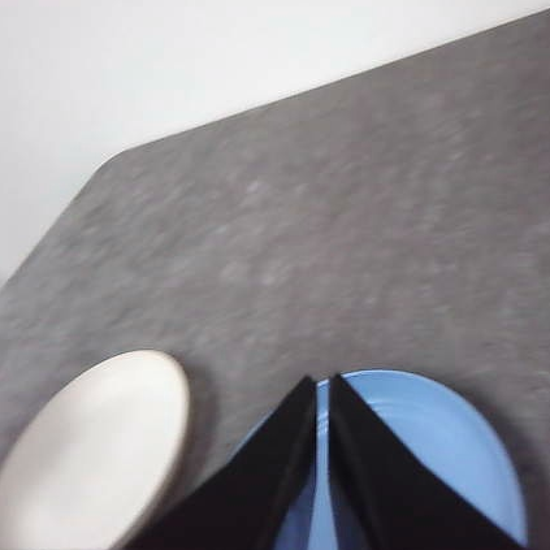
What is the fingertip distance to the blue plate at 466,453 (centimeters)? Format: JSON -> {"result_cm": 24.6}
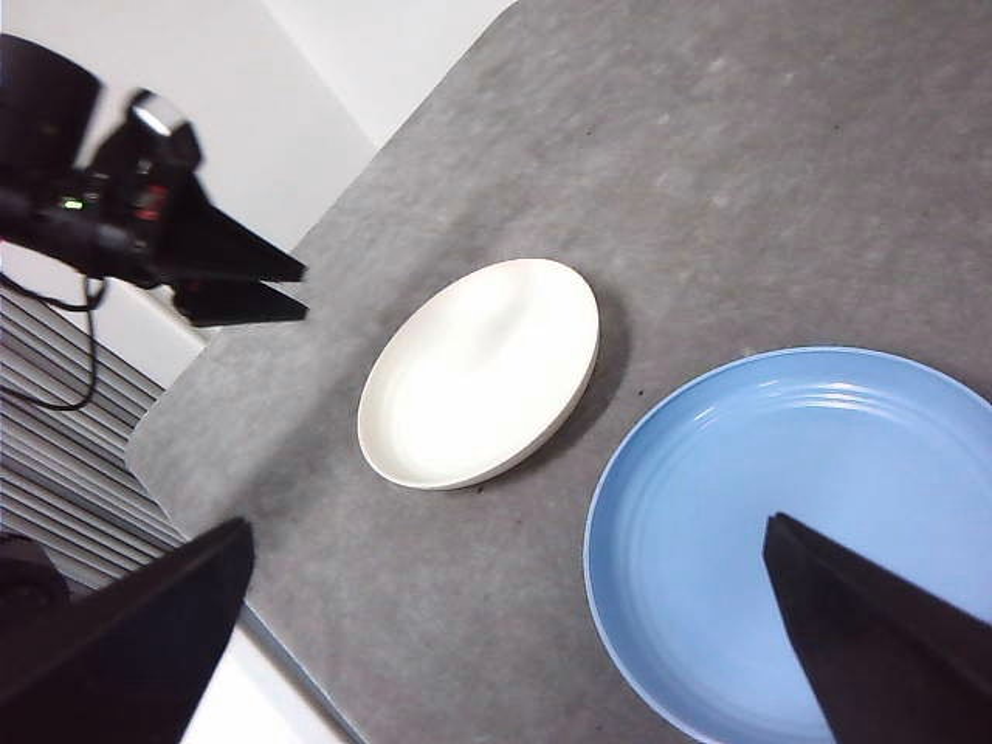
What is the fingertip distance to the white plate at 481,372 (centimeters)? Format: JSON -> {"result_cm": 39.8}
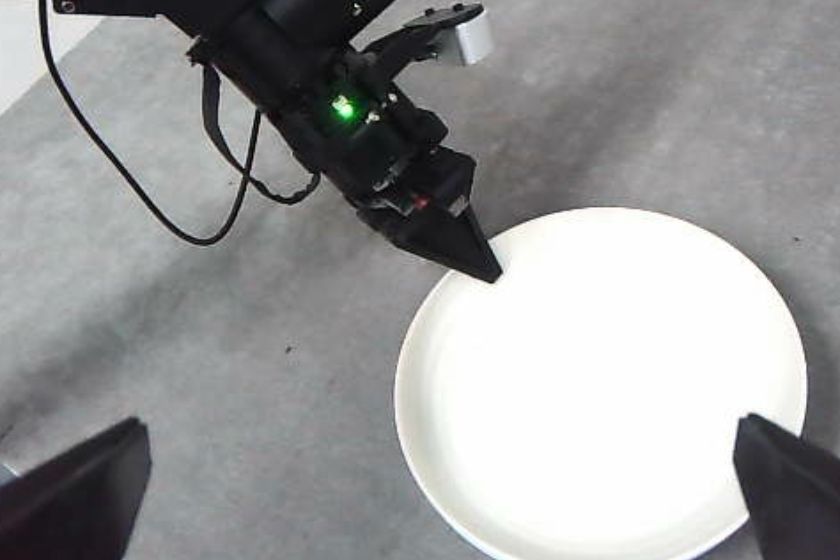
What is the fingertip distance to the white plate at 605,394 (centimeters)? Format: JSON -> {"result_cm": 31.8}
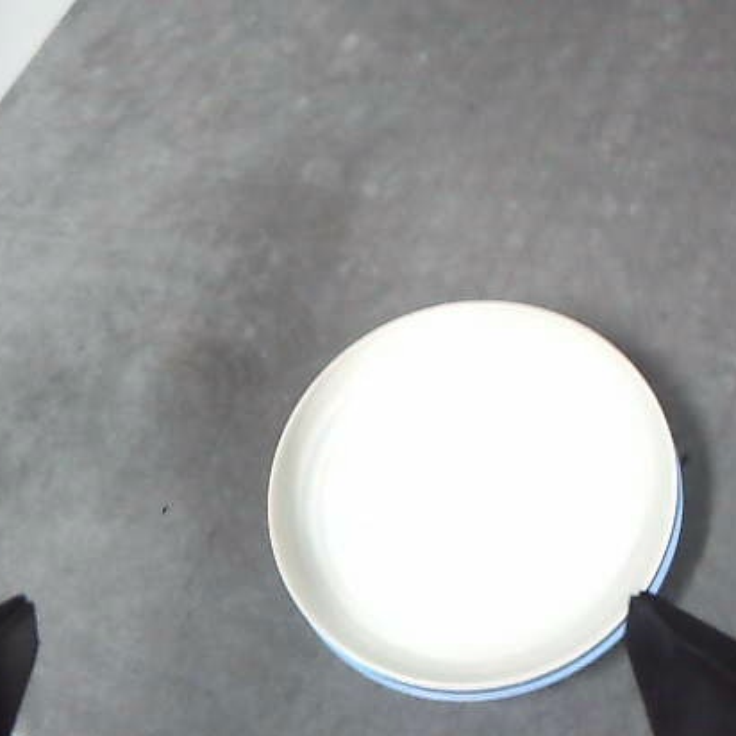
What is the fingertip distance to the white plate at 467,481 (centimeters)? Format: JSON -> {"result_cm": 31.3}
